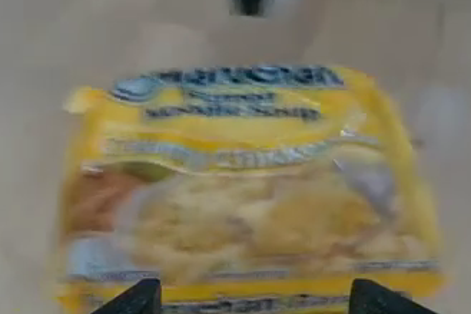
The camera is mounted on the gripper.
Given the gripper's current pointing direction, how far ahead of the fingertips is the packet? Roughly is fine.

6 cm.

